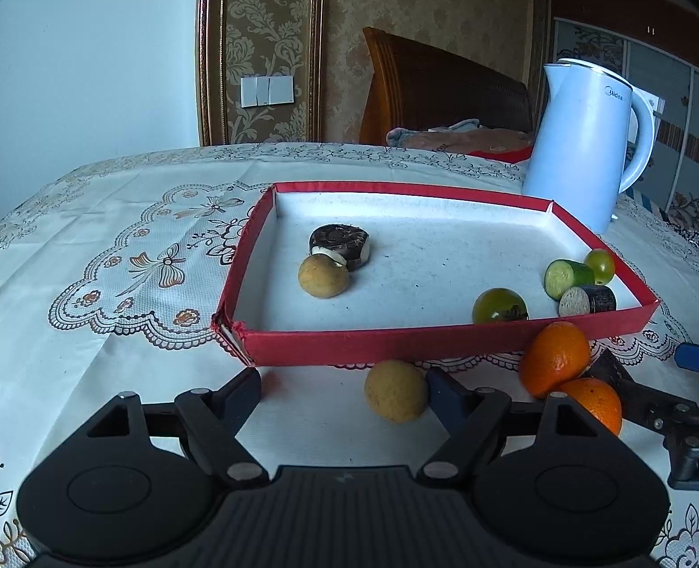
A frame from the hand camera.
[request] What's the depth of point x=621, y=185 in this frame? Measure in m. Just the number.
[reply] 0.364
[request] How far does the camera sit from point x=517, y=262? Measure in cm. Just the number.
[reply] 27.1
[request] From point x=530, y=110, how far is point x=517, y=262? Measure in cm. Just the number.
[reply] 261.7
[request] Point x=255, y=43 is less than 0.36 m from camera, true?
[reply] no
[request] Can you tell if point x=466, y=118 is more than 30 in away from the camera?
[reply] yes
